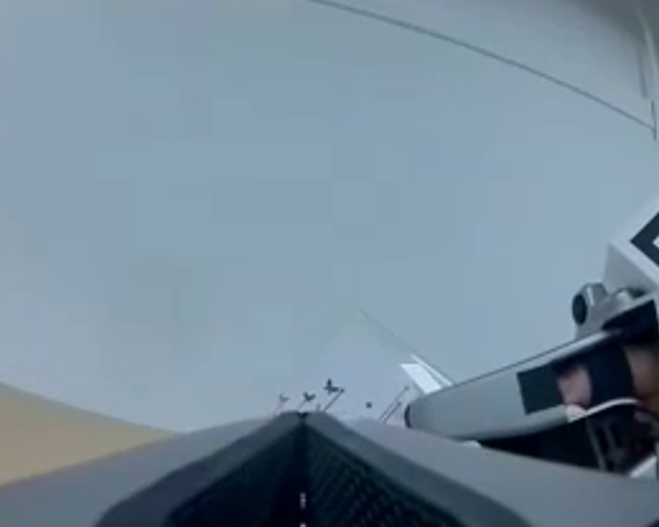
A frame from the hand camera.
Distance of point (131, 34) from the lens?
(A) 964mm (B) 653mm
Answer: (A) 964mm
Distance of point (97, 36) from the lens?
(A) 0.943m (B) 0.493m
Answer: (A) 0.943m
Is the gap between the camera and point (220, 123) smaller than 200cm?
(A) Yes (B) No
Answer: (A) Yes
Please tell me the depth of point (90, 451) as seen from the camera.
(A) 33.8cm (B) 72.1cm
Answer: (B) 72.1cm
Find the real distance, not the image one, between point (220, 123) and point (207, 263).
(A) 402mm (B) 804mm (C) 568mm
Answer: (A) 402mm
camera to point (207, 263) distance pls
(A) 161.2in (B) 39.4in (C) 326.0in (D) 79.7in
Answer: (B) 39.4in
